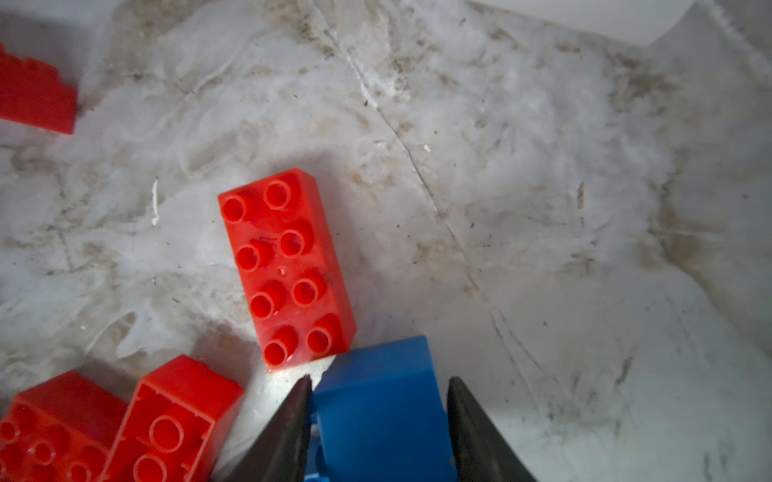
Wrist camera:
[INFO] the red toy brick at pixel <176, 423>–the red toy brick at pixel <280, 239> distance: 8 centimeters.
